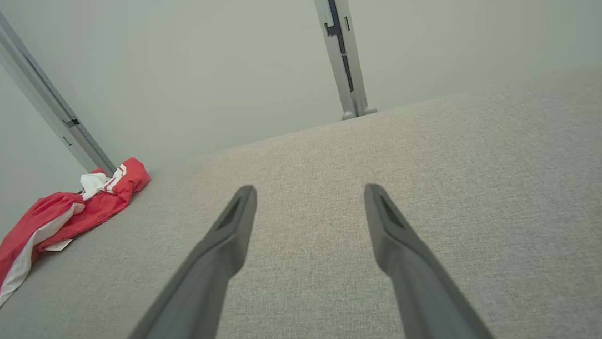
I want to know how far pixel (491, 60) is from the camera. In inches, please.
It's 28.6in away.
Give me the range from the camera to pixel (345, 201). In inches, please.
12.1in, roughly.
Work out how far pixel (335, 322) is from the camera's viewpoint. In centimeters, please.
Somewhere near 21.1cm.
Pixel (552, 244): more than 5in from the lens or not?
Yes
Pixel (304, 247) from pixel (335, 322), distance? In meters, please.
Somewhere around 0.079m.
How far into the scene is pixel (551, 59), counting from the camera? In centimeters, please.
Its depth is about 69.7cm.
